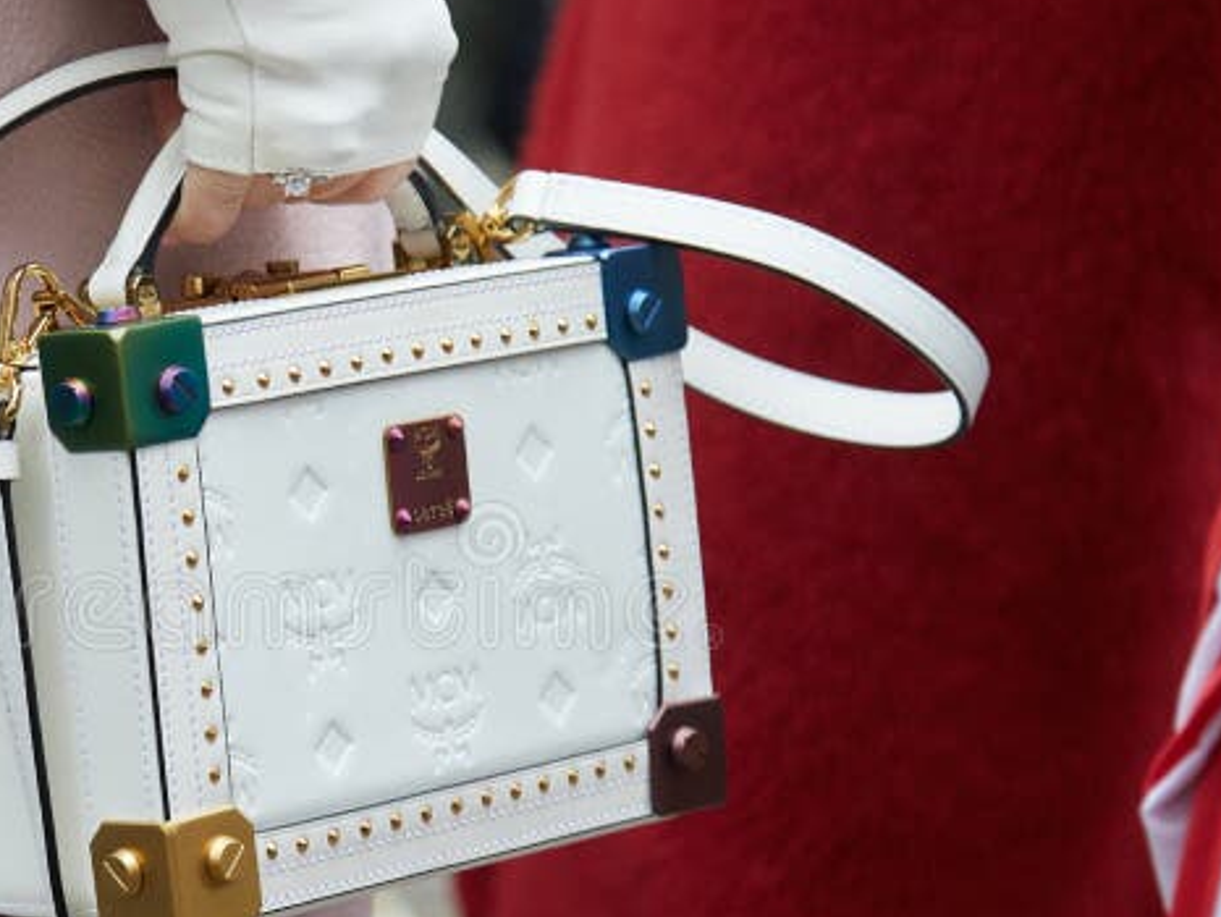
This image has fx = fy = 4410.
Question: Along the viewing direction, how far away is the gold clasp at <24, 341>? Give it in mm.
Answer: 1214 millimeters.

Question: What is the distance between the camera and the green corner protector at <127, 383>? Give it in mm.
Answer: 1164 millimeters.

Question: Who's closer to the camera, the gold corner protector at <176, 876> or pixel <879, 106>?
Answer: The gold corner protector at <176, 876>.

Question: How far is the gold clasp at <24, 341> located from the gold corner protector at <176, 876>? Give it in mm.
Answer: 156 millimeters.

Question: Estimate the camera's range to pixel <410, 611>. Give it in mm.
Answer: 1230 millimeters.

